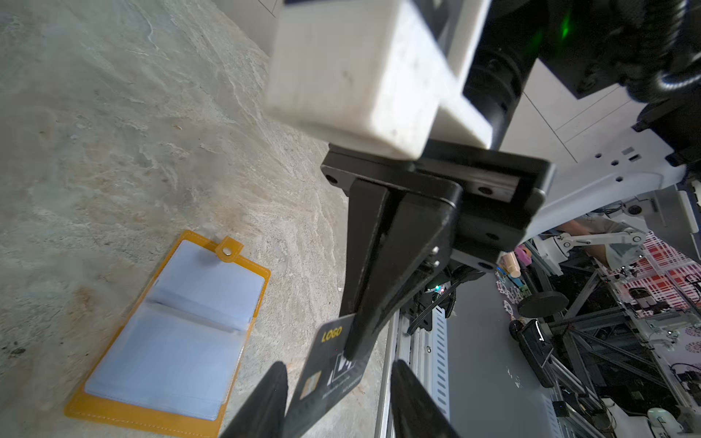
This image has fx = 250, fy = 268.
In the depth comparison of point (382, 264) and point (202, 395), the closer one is point (382, 264).
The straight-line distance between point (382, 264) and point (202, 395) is 20.4cm.
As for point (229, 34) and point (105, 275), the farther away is point (229, 34).
